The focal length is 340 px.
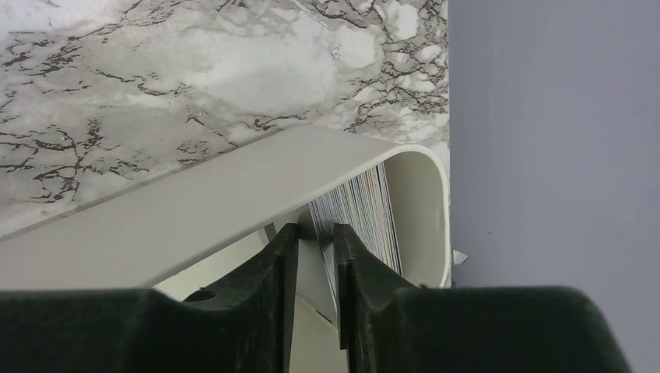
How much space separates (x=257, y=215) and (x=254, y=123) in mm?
78

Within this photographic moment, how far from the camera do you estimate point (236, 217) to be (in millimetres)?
113

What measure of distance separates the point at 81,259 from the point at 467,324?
12.3 centimetres

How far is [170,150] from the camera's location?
15.4 cm

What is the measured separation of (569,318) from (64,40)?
0.17 metres

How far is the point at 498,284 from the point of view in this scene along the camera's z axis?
37.0 centimetres

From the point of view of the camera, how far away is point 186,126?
0.510 feet

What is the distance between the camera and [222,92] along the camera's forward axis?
161 millimetres

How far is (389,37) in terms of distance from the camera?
0.21 m

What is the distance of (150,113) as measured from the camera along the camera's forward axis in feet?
0.48

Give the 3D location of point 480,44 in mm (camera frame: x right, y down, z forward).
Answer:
(119, -116, 268)

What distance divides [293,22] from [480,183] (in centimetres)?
24.5

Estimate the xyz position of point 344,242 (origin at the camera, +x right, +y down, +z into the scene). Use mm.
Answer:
(4, 18, 115)

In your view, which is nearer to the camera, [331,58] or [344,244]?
[344,244]

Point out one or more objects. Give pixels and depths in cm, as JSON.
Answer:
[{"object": "white tray", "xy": [233, 210], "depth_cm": 11.9}]

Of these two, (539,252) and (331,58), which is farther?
(539,252)

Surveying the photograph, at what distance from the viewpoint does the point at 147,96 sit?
0.469 feet

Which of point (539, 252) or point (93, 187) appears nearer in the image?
point (93, 187)
